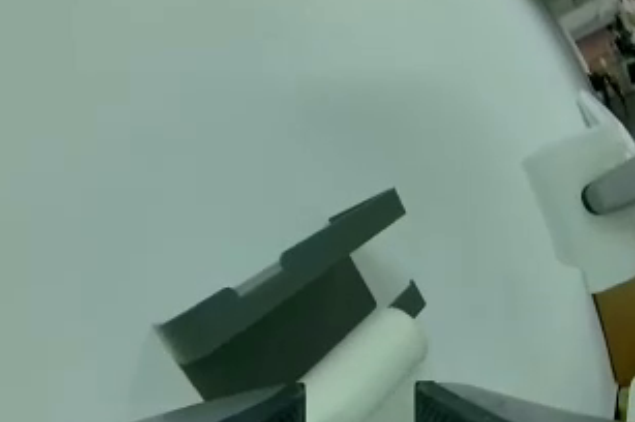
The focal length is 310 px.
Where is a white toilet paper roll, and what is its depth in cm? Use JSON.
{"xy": [377, 356], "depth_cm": 22.8}
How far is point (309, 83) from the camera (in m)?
0.313
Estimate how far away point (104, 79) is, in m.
0.185
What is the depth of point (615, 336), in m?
0.833
